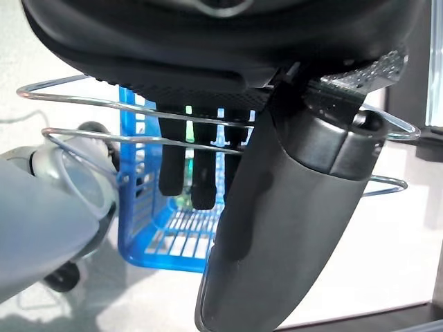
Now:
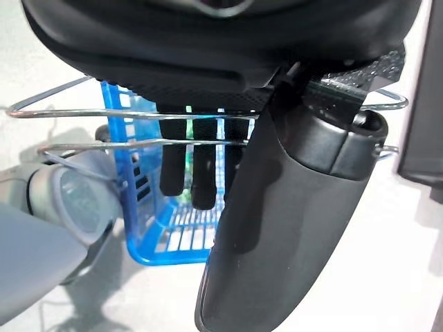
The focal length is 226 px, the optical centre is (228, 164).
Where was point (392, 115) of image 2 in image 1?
hidden
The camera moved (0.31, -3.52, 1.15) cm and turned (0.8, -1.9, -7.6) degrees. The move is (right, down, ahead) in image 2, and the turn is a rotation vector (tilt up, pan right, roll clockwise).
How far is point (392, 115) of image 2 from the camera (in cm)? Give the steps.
In image 1: hidden, so can't triangulate
Depth by eye ≈ 64.7 cm
